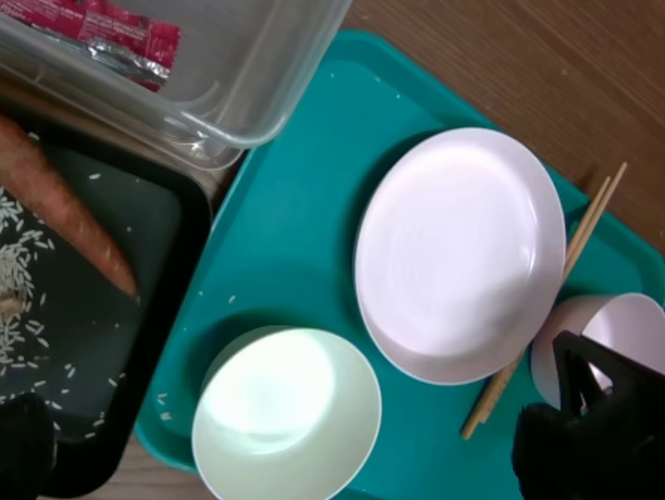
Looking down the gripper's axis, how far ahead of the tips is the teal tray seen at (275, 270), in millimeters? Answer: 214 mm
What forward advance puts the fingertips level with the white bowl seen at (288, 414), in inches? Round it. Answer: 7 in
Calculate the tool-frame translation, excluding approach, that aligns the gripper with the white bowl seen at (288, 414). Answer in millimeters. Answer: right 3 mm, down 179 mm
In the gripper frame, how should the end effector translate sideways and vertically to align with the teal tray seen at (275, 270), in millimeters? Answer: left 6 mm, down 83 mm
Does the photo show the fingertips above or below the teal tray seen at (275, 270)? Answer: below
